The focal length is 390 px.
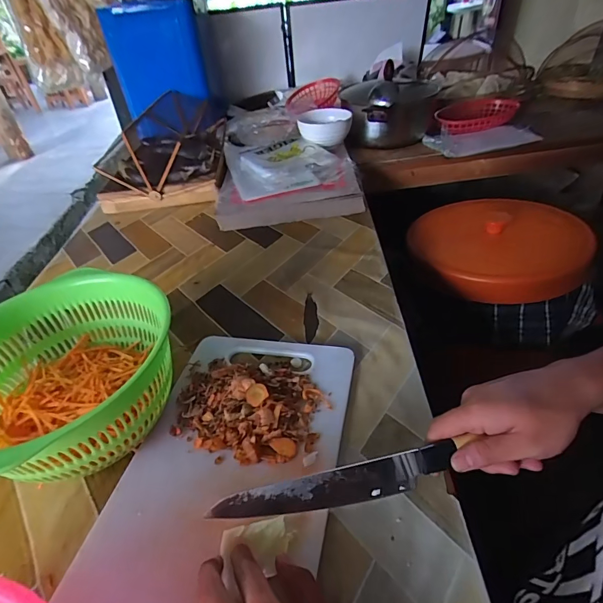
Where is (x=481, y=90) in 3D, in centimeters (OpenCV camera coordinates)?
(48.0, -56.0, 104.3)

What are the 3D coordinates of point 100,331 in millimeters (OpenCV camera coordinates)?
(-245, 37, 478)

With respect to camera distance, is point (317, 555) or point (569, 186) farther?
point (569, 186)

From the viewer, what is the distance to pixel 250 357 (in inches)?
19.29

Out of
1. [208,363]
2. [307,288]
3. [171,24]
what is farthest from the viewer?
[171,24]

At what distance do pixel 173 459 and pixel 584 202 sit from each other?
4.402ft

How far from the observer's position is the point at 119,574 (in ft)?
1.018

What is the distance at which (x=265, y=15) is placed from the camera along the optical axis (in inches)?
45.12

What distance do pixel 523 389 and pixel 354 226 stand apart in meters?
0.457

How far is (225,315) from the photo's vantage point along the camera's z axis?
547 mm

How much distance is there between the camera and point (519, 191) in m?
1.164

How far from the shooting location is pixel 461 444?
0.310 m

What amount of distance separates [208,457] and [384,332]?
25.1cm

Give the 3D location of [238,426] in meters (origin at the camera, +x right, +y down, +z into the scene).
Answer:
(-0.063, 0.126, 0.393)

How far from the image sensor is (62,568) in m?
0.329

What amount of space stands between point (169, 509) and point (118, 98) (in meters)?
1.423

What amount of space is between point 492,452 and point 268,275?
0.411 metres

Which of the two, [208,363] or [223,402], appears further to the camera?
[208,363]

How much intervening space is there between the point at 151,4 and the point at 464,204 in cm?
84.1

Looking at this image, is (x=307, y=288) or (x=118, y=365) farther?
(x=307, y=288)

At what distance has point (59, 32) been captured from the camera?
1.217 m

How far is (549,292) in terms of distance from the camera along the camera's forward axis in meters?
0.654

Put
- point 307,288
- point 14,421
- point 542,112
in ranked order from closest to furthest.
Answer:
point 14,421
point 307,288
point 542,112
